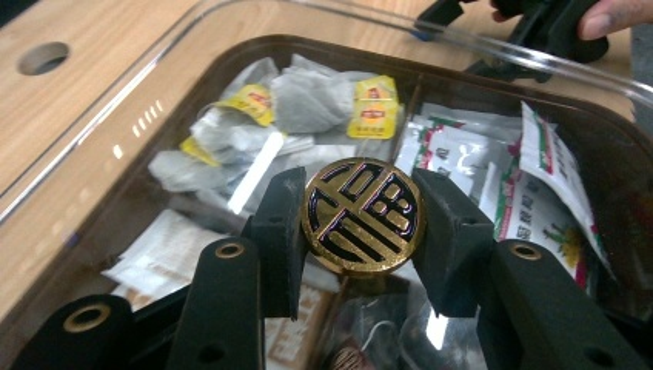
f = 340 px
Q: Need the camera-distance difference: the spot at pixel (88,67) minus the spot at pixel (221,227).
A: 127 mm.
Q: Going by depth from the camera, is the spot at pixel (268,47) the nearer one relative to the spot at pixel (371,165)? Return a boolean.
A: False
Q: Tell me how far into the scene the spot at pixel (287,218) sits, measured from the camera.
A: 76 mm.
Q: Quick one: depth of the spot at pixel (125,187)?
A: 175 mm.
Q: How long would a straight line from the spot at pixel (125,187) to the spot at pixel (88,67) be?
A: 221 mm.
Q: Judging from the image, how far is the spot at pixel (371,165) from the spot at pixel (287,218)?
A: 36 mm.
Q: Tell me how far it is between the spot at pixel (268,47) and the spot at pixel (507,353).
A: 219 mm.
